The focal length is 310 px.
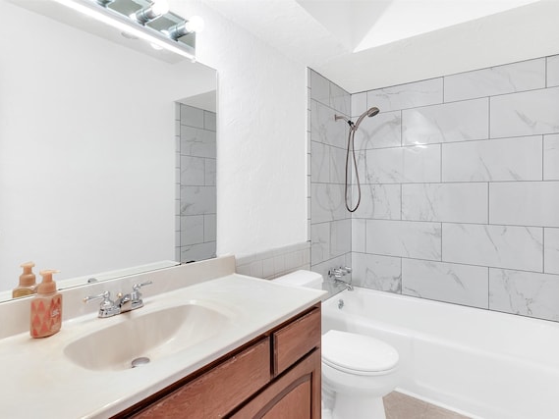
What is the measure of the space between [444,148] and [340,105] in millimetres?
885

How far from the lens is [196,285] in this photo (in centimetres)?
138

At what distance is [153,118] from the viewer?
1.28 metres

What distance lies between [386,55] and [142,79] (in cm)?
154

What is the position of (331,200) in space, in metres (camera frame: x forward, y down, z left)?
(2.48, -0.07, -0.42)

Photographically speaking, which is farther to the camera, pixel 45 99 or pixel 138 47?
pixel 138 47

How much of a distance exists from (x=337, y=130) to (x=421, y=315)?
1.60 metres

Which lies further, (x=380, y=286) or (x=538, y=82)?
(x=380, y=286)

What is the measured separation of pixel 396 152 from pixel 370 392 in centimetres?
181

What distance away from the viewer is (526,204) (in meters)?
2.09

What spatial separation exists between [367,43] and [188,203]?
1484 millimetres

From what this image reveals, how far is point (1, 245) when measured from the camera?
903mm

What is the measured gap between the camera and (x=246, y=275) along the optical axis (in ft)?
5.49

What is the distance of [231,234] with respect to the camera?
1617 mm

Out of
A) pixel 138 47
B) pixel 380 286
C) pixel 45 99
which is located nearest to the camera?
pixel 45 99

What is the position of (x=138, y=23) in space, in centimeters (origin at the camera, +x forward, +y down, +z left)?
(117, -70, 53)

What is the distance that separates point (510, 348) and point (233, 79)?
2400 mm

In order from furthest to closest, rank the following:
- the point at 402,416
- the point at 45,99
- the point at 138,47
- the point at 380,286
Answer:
the point at 380,286, the point at 402,416, the point at 138,47, the point at 45,99

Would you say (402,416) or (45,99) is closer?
(45,99)

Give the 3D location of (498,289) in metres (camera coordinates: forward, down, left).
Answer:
(2.18, 0.57, -1.54)

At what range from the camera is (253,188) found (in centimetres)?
176

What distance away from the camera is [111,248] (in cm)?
114

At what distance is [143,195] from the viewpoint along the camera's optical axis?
126cm
